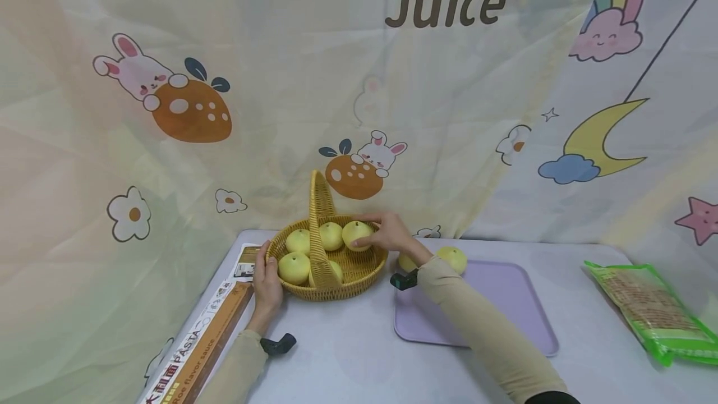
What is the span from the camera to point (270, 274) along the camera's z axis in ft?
1.71

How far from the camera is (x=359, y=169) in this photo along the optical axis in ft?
1.80

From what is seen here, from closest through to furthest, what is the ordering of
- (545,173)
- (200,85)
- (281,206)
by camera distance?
(200,85) → (545,173) → (281,206)

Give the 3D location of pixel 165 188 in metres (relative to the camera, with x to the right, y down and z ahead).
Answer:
(-0.343, -0.025, 0.468)

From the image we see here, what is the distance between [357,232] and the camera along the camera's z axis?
568mm

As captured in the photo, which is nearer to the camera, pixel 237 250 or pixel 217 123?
pixel 217 123

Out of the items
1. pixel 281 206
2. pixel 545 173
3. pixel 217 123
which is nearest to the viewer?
pixel 217 123

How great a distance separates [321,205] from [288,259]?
0.565 feet

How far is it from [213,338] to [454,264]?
1.611 ft

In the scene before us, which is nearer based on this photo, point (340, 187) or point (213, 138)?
point (213, 138)

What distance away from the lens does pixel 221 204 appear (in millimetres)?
639

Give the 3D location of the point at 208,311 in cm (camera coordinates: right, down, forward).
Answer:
(-29.6, 24.4, 52.1)

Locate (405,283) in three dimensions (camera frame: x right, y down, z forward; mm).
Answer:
(89, 167, 479)

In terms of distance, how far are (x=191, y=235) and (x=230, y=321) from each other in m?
0.21

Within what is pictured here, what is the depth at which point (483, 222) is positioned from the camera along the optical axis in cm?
66.4

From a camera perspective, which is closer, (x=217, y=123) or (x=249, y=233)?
(x=217, y=123)

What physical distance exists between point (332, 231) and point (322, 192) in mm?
107

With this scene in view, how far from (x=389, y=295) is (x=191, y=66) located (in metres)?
0.60

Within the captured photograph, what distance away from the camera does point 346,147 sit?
20.72 inches

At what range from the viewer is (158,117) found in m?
0.46

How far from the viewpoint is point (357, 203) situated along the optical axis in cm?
63.6

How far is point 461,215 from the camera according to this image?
65.8 centimetres

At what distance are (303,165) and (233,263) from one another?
32.3 cm
